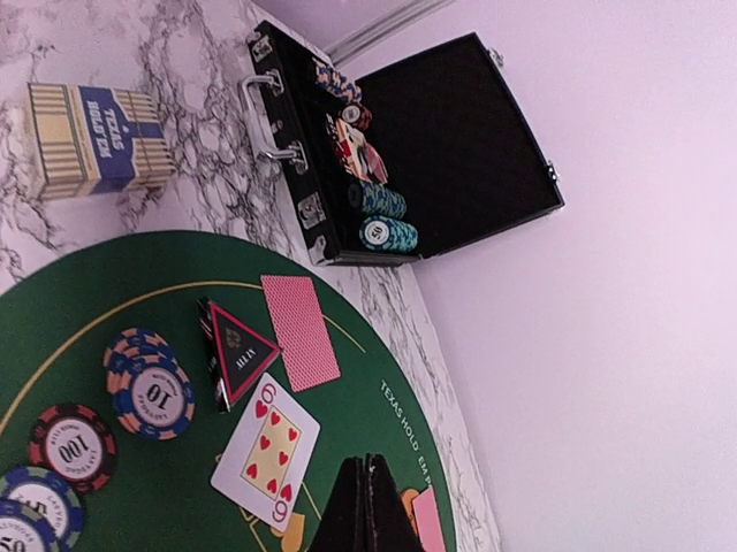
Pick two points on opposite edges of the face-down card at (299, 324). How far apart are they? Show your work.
Physical size ≈ 8.9 cm
Opposite edges: (285, 276), (318, 385)
Size in the image = √((318 − 285)² + (385 − 276)²) = 114 px
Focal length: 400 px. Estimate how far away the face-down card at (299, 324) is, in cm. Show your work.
Distance = focal length × physical size ÷ size in the image = 400 × 8.9 ÷ 114 = 31.2 cm
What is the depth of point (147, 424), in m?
0.15
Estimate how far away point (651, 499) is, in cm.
39.9
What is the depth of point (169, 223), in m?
0.23
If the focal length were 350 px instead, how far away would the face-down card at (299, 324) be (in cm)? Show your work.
Distance = focal length × physical size ÷ size in the image = 350 × 8.9 ÷ 114 = 27.3 cm
